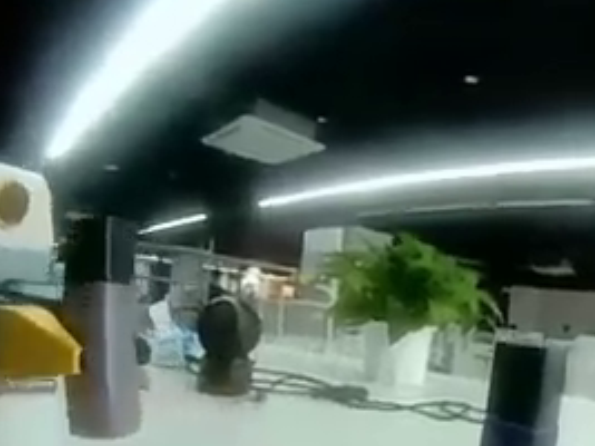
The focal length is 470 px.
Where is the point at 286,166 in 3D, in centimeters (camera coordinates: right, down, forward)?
(-12.6, -61.7, 508.8)

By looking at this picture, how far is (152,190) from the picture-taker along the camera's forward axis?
548.1 cm

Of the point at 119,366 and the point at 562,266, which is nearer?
the point at 119,366

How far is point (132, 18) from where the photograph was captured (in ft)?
9.114

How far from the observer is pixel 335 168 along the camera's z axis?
4962mm

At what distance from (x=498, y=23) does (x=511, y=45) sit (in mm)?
230

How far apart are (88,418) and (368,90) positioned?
3619 mm

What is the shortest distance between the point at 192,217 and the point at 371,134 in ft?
7.869

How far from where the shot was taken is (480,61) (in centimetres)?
291.0

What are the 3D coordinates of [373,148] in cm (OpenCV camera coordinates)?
(70.4, -72.6, 444.6)

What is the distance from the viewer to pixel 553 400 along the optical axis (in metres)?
0.168

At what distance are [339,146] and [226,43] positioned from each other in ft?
5.607

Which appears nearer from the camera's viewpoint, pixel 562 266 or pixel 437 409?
pixel 437 409

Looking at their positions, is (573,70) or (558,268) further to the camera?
(558,268)

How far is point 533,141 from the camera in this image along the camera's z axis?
12.053 ft

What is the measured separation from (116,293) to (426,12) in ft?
9.392

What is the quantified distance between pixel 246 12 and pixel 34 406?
2844 millimetres

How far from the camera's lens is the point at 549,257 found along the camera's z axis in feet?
16.909

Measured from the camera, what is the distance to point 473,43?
2749mm

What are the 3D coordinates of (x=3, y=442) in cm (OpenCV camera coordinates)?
(-23.4, 15.0, 28.2)

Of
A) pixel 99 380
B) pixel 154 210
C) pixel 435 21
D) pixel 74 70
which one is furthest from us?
pixel 154 210

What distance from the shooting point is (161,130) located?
14.790 feet

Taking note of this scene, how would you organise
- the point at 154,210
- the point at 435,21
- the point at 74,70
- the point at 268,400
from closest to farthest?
1. the point at 268,400
2. the point at 435,21
3. the point at 74,70
4. the point at 154,210
